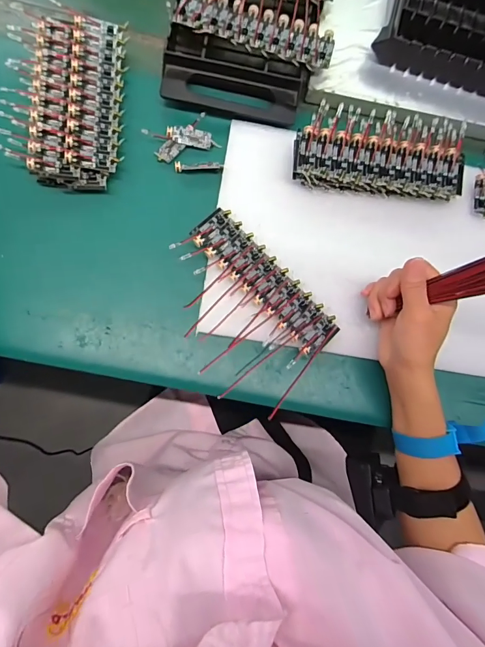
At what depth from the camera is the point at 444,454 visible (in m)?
0.330

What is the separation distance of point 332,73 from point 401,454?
1.254 ft

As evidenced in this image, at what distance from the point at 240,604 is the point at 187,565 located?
3.7 cm

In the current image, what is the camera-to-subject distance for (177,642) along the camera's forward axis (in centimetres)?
18.3

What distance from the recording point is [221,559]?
0.751 ft

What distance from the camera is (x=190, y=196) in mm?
373

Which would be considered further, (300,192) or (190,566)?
(300,192)

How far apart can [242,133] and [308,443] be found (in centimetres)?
41.9

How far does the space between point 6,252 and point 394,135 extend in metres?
0.391

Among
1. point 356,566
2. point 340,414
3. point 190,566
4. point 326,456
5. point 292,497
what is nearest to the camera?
point 190,566

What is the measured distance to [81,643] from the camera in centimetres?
18.4

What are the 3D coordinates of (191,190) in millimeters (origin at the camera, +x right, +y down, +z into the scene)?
(-50, -132, 374)

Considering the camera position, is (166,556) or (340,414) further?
(340,414)

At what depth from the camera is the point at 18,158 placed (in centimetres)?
34.5

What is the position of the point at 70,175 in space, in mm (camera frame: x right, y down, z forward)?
(-160, -138, 352)

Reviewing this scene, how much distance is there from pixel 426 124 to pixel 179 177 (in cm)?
24.6

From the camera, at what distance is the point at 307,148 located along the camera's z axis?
35.9 centimetres

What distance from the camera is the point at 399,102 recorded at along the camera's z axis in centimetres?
39.5

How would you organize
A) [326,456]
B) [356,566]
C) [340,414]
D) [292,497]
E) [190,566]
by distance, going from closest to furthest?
1. [190,566]
2. [356,566]
3. [292,497]
4. [340,414]
5. [326,456]

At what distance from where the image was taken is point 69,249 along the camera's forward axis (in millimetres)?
361

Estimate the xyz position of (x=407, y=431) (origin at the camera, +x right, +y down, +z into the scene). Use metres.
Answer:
(0.147, 0.096, 0.337)

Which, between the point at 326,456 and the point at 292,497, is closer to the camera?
the point at 292,497

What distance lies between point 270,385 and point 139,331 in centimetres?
13.4
